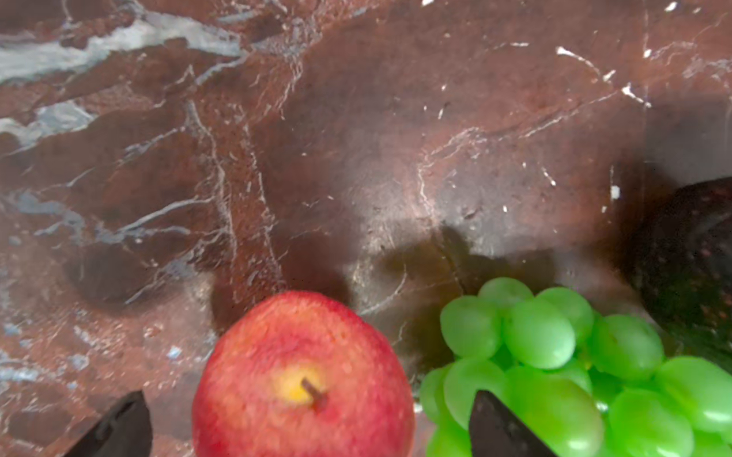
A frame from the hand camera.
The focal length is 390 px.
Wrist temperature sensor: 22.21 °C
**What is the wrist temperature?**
22.21 °C

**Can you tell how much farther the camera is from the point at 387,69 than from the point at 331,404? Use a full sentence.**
How much farther the point at 387,69 is than the point at 331,404 from the camera: 2.2 cm.

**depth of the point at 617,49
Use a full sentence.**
The camera sees the point at 617,49 at a depth of 13.8 cm.

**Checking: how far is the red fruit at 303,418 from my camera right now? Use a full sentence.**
The photo places the red fruit at 303,418 at a depth of 9.1 cm.

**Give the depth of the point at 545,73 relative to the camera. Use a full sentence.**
From the lens, the point at 545,73 is about 13.3 cm away.

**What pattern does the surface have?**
Marble-like pale veins

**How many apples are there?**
There is one apple.

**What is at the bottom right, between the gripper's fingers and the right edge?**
It is a bunch of green grapes.

